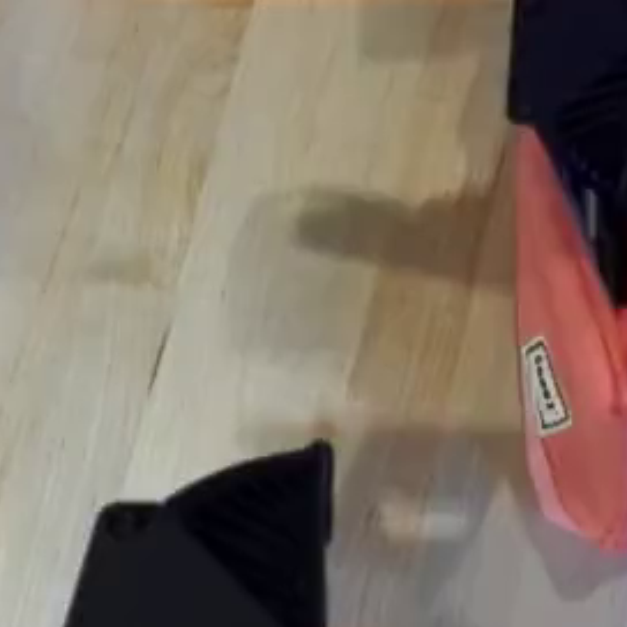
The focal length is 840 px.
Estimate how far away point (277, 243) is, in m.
0.395
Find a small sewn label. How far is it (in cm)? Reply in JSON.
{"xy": [549, 399], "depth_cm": 31.1}
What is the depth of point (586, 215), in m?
0.290
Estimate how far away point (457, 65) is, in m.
0.397
